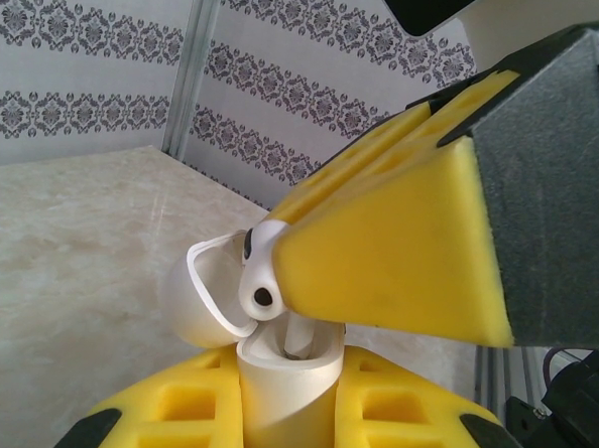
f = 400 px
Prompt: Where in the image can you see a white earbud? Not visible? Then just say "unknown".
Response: <258, 278>

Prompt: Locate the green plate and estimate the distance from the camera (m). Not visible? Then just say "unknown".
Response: unknown

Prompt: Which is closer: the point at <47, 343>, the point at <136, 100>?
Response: The point at <47, 343>.

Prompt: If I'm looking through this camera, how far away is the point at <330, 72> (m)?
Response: About 0.707 m.

